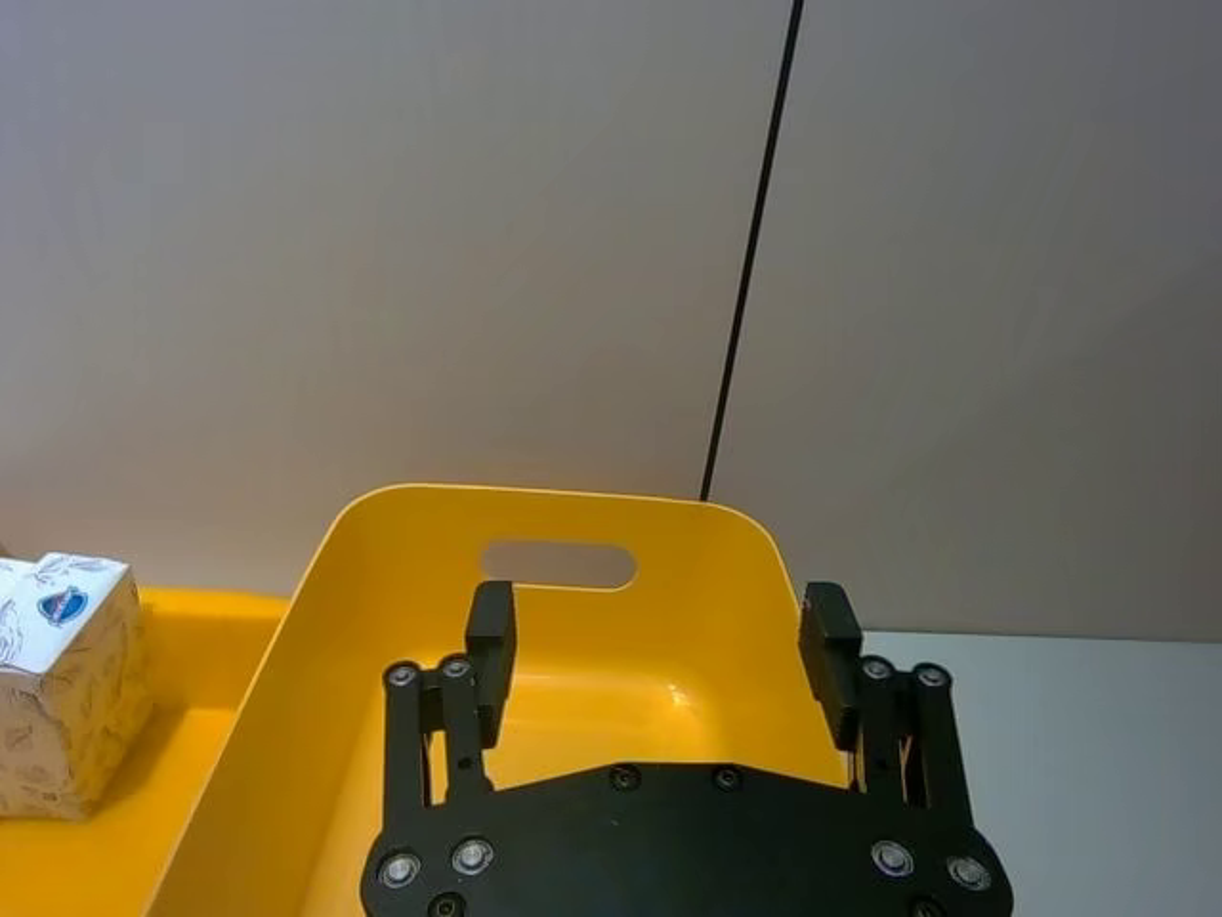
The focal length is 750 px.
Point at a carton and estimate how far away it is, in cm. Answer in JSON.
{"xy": [73, 682], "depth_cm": 28.9}
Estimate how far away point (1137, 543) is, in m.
0.431
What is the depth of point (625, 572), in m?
0.410
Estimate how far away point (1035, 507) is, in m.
0.416
